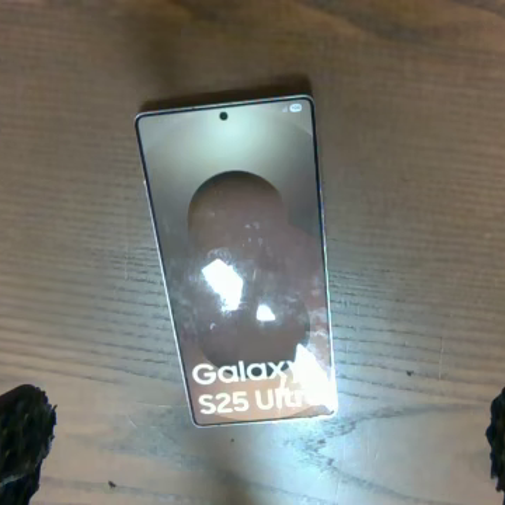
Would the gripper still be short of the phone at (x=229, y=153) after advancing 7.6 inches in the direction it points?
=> nope
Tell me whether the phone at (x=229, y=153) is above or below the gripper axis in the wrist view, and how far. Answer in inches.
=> up: 0.9 inches
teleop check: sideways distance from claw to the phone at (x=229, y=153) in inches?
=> left: 0.7 inches
